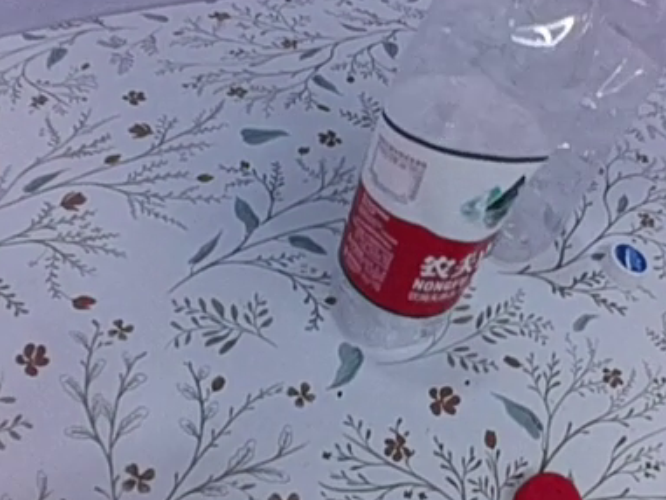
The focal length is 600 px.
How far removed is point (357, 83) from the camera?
45.8cm

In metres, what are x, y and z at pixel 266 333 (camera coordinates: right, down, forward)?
(-0.033, 0.040, 0.288)

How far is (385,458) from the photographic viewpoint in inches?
9.89

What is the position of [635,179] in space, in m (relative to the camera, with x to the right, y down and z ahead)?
(0.245, -0.061, 0.442)

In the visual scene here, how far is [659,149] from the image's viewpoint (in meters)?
0.48

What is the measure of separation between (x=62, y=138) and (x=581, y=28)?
0.32 m

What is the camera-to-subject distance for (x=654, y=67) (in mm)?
248

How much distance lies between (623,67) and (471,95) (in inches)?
4.51

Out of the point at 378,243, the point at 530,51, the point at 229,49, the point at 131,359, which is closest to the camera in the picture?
the point at 530,51

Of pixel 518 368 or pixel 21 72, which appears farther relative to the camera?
pixel 21 72

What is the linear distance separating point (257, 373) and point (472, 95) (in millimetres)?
159

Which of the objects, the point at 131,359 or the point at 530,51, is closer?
the point at 530,51

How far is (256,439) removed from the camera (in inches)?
9.80

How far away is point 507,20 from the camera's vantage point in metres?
0.17

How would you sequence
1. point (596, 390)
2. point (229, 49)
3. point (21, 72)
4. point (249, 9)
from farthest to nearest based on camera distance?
point (249, 9) > point (229, 49) > point (21, 72) > point (596, 390)

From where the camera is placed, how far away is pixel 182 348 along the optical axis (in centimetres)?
27.4

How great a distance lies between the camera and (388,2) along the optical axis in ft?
1.90

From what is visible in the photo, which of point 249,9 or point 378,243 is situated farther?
point 249,9

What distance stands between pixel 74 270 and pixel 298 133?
0.578 feet

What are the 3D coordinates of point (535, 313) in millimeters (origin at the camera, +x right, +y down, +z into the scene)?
(115, 36, 324)

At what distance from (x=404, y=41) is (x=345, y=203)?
0.775 ft

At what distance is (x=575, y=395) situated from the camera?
11.35 inches
